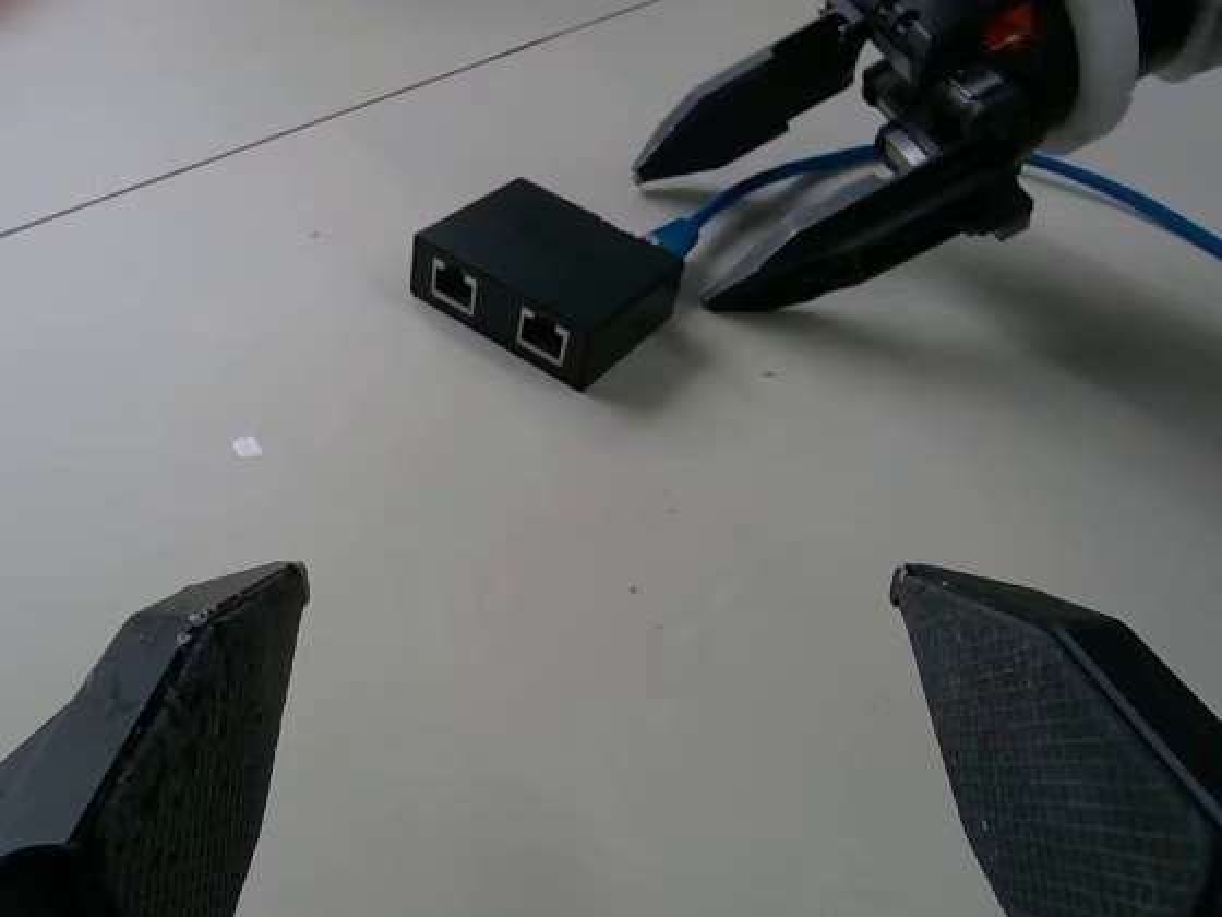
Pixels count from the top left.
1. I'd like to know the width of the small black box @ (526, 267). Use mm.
Close to 66 millimeters.
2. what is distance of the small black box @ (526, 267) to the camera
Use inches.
Roughly 9 inches from the viewpoint.
